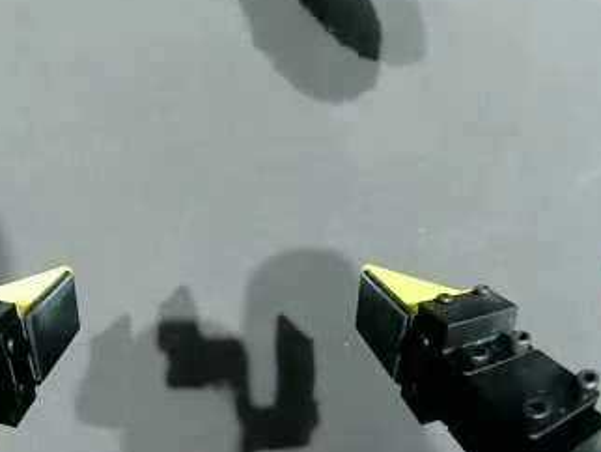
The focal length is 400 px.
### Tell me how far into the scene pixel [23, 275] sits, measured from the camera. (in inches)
8.3 inches

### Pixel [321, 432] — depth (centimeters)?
21.7 centimeters

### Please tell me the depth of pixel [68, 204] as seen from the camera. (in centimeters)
22.7 centimeters

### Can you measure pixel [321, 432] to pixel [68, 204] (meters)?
0.216 meters

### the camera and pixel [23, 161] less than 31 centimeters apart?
yes

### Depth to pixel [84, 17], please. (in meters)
0.266 meters

